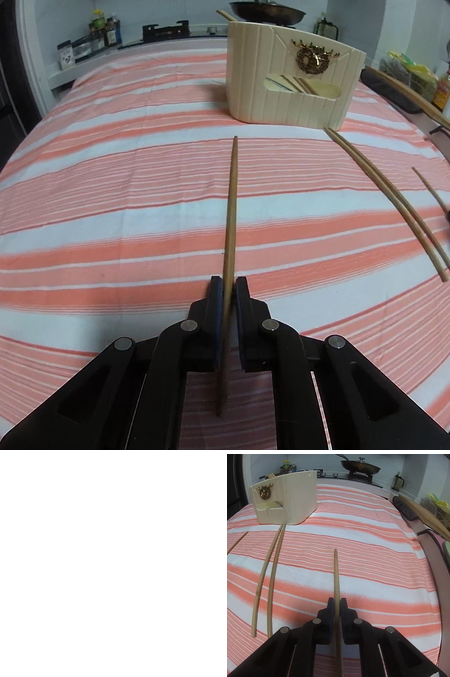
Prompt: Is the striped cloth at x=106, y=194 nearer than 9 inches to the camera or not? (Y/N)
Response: Y

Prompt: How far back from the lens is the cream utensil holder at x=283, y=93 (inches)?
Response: 7.9 inches

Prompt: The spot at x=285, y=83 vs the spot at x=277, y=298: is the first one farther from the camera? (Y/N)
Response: Y

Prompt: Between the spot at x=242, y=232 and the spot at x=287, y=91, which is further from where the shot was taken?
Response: the spot at x=287, y=91

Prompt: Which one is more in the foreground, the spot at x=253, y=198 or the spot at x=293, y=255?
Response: the spot at x=293, y=255

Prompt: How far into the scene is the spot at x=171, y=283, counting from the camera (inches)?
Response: 4.9 inches

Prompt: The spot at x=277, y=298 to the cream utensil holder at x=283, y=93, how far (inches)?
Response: 8.3 inches

